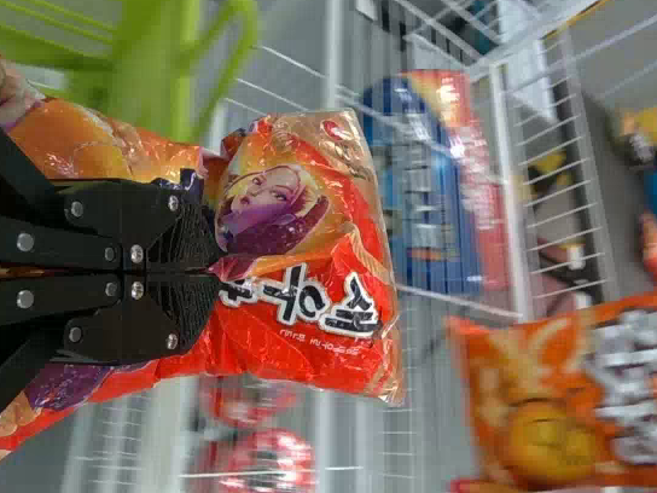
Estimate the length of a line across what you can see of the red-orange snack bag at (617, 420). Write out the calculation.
True span ≈ 13.4 cm
Edges: (595, 307), (630, 483)
Span in the image = √((630 - 595)² + (483 - 307)²) = 179 px
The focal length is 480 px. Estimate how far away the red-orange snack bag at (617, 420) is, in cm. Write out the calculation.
Distance from the camera = focal length · true span / span in the image = 480 · 13.4 / 179 = 35.9 cm
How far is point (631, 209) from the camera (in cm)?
130.4
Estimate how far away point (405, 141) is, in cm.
53.8
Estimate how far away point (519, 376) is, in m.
0.381
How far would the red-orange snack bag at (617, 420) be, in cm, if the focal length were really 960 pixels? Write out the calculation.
Distance from the camera = focal length · true span / span in the image = 960 · 13.4 / 179 = 71.9 cm
